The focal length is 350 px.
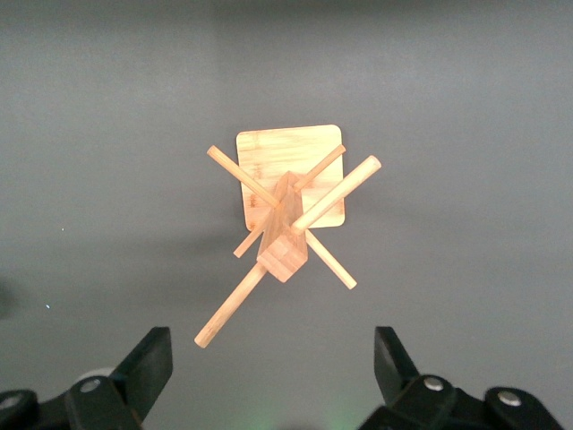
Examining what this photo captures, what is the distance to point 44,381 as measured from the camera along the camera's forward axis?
0.66 m

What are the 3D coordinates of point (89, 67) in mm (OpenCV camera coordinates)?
(-305, -227, 523)

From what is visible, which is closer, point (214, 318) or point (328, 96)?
point (214, 318)

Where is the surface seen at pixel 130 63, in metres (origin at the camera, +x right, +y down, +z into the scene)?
(-0.241, -0.232, 0.521)

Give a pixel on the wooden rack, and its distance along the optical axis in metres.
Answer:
(286, 215), 0.279 metres

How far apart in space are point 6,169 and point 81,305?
259 mm

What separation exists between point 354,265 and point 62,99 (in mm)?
539

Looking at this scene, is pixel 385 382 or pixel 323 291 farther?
pixel 323 291

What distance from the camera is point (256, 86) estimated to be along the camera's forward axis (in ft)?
1.73

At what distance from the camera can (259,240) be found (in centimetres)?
58.2

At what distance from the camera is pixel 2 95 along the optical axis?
0.53 meters

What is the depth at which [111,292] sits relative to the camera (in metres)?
0.61

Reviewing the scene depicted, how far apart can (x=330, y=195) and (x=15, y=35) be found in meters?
0.58

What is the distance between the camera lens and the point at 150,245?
1.933 feet

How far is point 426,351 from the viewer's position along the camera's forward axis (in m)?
0.63

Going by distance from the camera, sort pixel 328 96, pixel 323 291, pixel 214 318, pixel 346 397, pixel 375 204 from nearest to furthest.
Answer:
1. pixel 214 318
2. pixel 328 96
3. pixel 375 204
4. pixel 323 291
5. pixel 346 397

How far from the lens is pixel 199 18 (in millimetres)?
506

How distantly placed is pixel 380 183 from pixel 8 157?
605 mm
